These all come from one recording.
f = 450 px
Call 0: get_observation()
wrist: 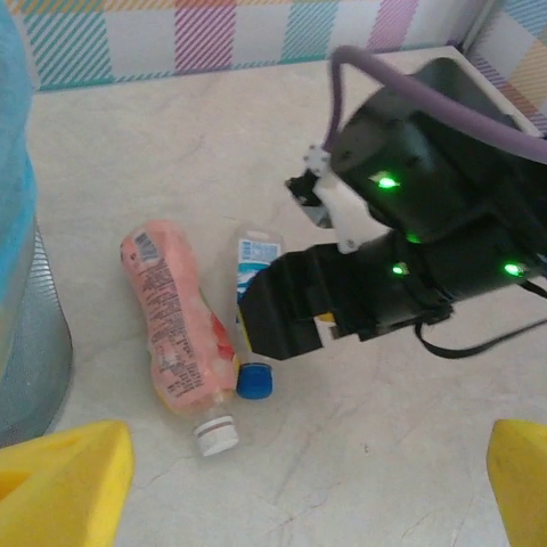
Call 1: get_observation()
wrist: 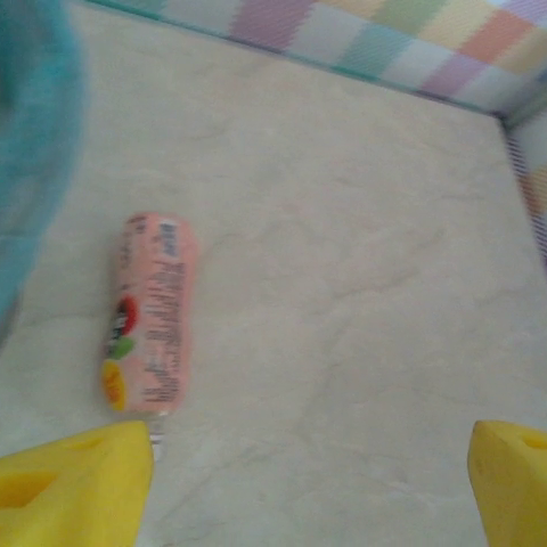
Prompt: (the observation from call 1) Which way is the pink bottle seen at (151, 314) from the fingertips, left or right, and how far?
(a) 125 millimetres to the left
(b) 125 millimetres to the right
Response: (a)

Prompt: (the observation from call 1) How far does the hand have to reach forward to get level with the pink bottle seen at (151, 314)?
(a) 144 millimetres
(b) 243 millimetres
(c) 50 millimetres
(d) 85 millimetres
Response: (b)

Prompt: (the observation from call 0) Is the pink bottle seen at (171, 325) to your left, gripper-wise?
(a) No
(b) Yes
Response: (b)

